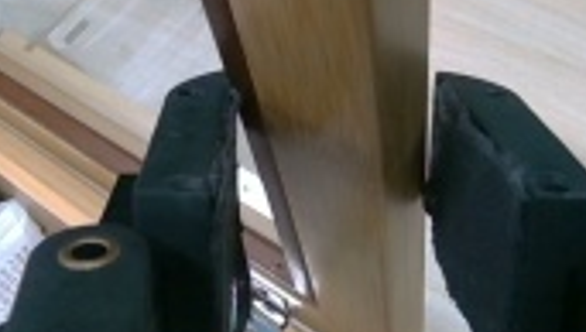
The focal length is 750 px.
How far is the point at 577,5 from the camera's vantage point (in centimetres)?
31.6

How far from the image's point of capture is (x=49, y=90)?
0.685ft

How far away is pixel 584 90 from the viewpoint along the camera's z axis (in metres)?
0.292

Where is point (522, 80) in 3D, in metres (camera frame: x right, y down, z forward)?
(0.092, -0.035, 0.298)

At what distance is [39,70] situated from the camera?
0.210m

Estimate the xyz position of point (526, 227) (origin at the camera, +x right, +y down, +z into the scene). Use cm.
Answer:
(2.3, 0.6, 7.5)

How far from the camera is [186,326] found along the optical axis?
0.075 metres

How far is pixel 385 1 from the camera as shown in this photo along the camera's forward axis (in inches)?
2.87

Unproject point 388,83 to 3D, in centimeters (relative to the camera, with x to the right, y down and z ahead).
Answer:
(1.1, -0.9, 8.2)

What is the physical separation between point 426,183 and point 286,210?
2.8cm

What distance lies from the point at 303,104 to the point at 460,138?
0.063 ft

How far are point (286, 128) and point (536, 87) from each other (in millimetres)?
222

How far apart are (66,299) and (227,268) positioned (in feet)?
0.073

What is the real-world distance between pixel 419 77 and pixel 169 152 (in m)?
0.031

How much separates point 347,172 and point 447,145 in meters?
0.013

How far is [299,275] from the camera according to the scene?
0.154 m

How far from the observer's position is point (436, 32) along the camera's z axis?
0.316 meters

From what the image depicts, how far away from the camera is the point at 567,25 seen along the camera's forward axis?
0.310 metres
